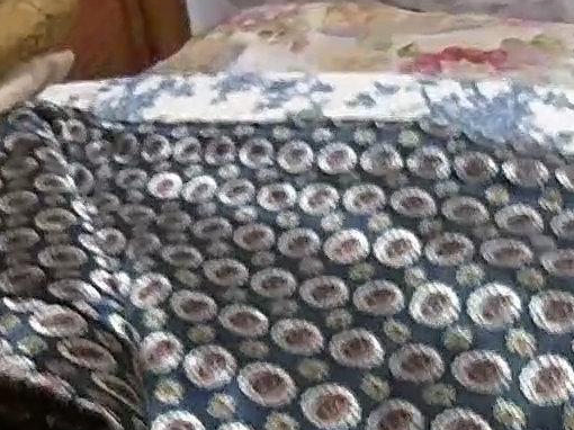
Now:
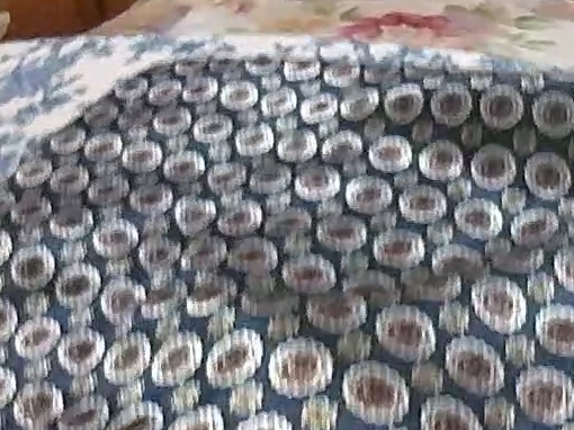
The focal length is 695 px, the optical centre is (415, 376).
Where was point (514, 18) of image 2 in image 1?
[573, 50]
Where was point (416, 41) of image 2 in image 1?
[479, 75]
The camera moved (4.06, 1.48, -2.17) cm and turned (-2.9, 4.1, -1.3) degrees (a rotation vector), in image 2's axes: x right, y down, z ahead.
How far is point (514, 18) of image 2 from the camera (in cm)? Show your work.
Match in image 1: (573, 50)
Lens distortion: too large to triangulate
Estimated depth ~ 119.1 cm
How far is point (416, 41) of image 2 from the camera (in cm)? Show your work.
Match in image 1: (479, 75)
Lens distortion: too large to triangulate
Estimated depth ~ 109.4 cm
